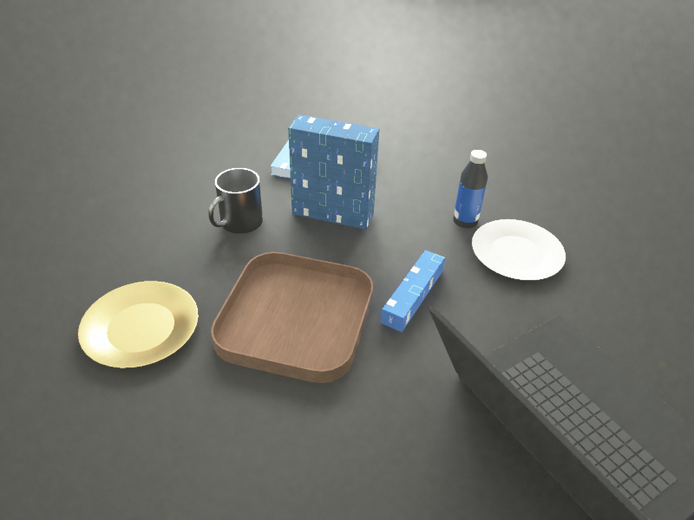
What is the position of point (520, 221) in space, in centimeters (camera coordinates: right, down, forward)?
(35.8, -8.0, 125.0)

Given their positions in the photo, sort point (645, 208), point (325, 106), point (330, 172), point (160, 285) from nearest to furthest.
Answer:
1. point (160, 285)
2. point (330, 172)
3. point (645, 208)
4. point (325, 106)

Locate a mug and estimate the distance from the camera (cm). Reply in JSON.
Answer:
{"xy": [238, 205], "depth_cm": 117.6}

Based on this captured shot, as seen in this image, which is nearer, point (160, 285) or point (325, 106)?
point (160, 285)

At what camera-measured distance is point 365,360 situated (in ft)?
3.253

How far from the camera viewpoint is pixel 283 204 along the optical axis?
1300 mm

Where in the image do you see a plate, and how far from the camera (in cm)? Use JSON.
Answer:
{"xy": [138, 324], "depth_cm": 103.2}

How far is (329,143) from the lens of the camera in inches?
44.53

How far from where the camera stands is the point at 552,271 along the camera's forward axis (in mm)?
1141

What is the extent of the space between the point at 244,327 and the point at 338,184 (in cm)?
34.4

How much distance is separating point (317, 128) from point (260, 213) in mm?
215

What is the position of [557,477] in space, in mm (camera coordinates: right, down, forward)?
(287, 297, 824)

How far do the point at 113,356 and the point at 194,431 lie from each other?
0.650 ft

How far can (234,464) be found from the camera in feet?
2.787

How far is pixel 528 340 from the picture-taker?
3.340 feet

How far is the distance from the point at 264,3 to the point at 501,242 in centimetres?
145.2

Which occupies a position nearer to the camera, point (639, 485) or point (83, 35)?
point (639, 485)

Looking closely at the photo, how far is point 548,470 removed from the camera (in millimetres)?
846

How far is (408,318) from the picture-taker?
104.3 centimetres
